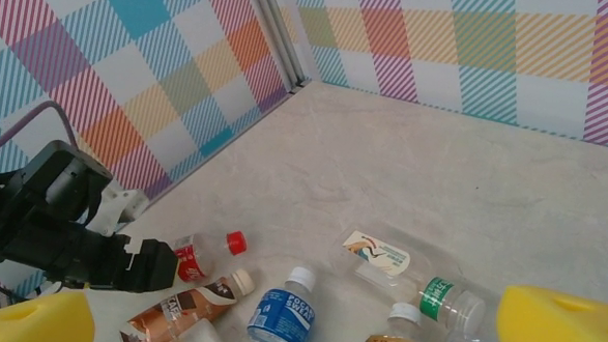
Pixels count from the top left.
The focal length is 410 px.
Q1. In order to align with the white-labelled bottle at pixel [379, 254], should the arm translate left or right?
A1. right

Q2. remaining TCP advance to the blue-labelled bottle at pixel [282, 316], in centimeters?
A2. 23.3 cm

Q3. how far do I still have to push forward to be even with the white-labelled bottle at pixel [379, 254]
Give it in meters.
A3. 0.277 m

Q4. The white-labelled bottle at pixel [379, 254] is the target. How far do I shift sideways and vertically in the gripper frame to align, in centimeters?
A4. 9.7 cm right and 21.3 cm down

